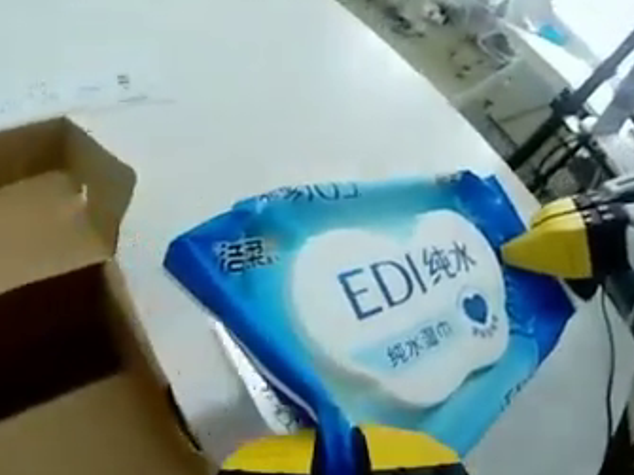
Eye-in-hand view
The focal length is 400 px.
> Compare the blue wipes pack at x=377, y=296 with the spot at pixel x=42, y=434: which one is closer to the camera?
the blue wipes pack at x=377, y=296
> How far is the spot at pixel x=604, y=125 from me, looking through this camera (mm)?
605 millimeters
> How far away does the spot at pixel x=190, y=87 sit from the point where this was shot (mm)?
384 millimeters
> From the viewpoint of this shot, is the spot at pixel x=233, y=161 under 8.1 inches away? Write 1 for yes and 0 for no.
0
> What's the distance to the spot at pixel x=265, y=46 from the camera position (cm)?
49.3 centimeters
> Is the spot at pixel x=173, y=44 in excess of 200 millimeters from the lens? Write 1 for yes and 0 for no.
1
